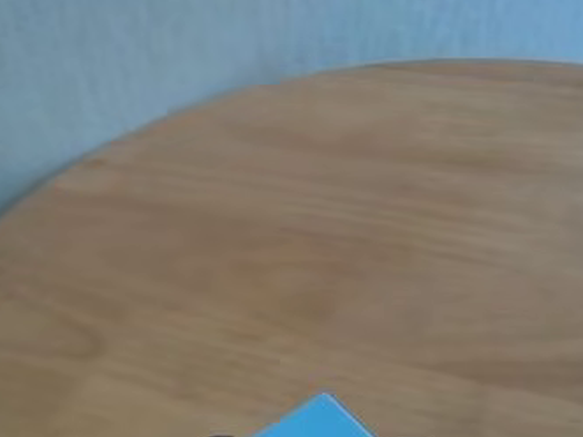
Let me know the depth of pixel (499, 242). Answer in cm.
36.0cm, roughly.
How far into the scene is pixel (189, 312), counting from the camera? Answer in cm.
Maybe 32.9cm.
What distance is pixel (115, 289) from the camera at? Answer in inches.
Somewhere near 13.5in.
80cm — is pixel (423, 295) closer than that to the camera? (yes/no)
yes
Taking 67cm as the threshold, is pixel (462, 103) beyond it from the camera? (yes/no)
no
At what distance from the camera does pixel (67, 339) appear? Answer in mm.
Estimated at 318mm.
